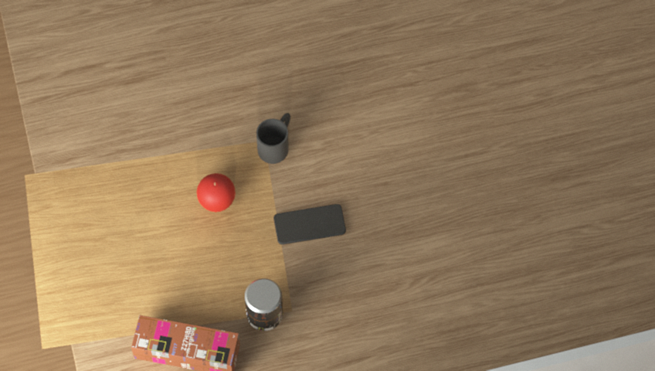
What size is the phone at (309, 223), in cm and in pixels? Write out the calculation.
True size ≈ 14.1 cm
Edges: (276, 229), (343, 218)
Size in pixels = √((343 - 276)² + (229 - 218)²) = 68 px
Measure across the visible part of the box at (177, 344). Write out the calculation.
True size ≈ 20.9 cm
Edges: (134, 336), (237, 355)
Size in pixels = √((237 - 134)² + (355 - 336)²) = 105 px
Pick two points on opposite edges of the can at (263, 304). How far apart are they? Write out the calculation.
True size ≈ 7.2 cm
Edges: (246, 304), (282, 304)
Size in pixels = 282 - 246 = 36 px
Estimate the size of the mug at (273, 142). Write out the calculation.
True size ≈ 9.5 cm
Edges: (273, 118), (273, 163)
Size in pixels = 163 - 118 = 45 px
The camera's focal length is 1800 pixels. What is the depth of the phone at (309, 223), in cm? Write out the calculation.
Depth = focal length × true size / size in pixels = 1800 × 14.1 / 68 = 373.2 cm
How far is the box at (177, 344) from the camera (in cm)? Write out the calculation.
Depth = focal length × true size / size in pixels = 1800 × 20.9 / 105 = 358.3 cm
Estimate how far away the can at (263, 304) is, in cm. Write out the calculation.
Depth = focal length × true size / size in pixels = 1800 × 7.2 / 36 = 360.0 cm
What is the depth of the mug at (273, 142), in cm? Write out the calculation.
Depth = focal length × true size / size in pixels = 1800 × 9.5 / 45 = 380.0 cm
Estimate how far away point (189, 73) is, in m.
3.899
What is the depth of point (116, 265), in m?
3.711
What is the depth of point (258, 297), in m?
3.565
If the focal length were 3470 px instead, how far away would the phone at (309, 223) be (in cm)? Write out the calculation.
Depth = focal length × true size / size in pixels = 3470 × 14.1 / 68 = 719.5 cm
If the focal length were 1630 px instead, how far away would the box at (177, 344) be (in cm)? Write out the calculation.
Depth = focal length × true size / size in pixels = 1630 × 20.9 / 105 = 324.4 cm
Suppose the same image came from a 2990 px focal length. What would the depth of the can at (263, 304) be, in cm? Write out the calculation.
Depth = focal length × true size / size in pixels = 2990 × 7.2 / 36 = 598.0 cm
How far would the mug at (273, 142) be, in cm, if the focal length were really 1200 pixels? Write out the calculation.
Depth = focal length × true size / size in pixels = 1200 × 9.5 / 45 = 253.3 cm
